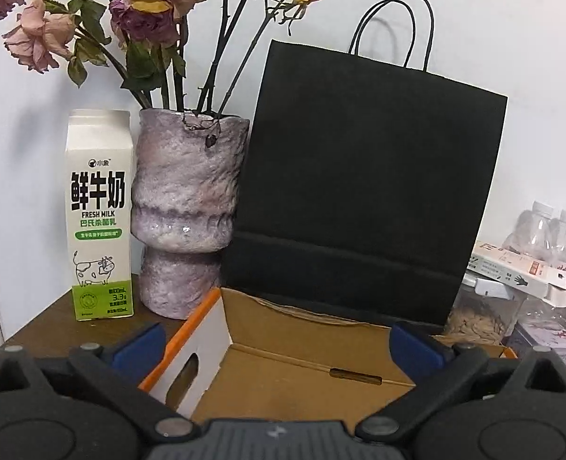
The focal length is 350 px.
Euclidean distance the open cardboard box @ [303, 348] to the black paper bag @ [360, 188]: 173 millimeters
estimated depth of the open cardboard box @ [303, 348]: 352 millimeters
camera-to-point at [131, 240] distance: 395 millimeters
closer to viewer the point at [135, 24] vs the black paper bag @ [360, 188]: the point at [135, 24]
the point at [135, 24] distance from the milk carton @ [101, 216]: 193 millimeters
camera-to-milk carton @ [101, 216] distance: 327 millimeters
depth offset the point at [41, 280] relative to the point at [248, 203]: 192 millimeters
